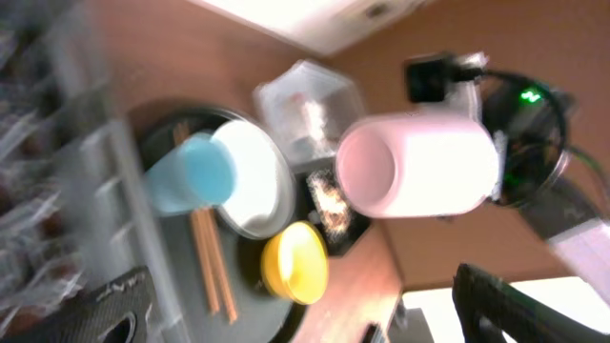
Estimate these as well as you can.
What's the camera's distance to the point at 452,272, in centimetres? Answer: 91.6 cm
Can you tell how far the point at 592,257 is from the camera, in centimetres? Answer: 31.1 cm
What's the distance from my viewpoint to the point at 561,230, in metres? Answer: 0.308 m
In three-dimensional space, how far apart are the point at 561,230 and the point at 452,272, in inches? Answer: 26.7 in
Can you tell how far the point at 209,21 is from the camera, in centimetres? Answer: 54.5 cm
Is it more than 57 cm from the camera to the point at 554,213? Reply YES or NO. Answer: NO
